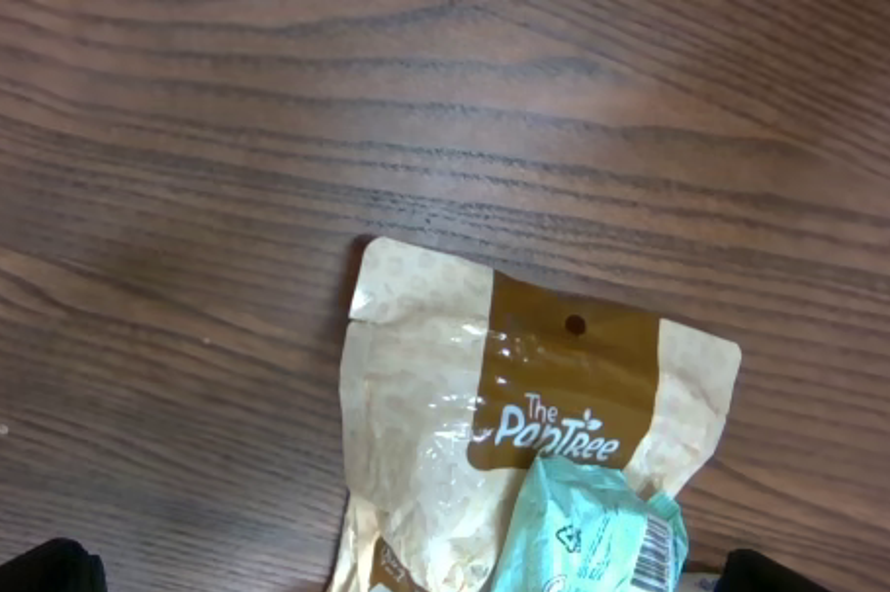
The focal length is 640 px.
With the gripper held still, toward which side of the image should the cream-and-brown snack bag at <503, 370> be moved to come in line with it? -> Left
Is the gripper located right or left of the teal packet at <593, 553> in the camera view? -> Left
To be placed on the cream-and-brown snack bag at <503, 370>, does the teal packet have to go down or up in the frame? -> Up
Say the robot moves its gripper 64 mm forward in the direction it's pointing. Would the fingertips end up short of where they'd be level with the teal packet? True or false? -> True
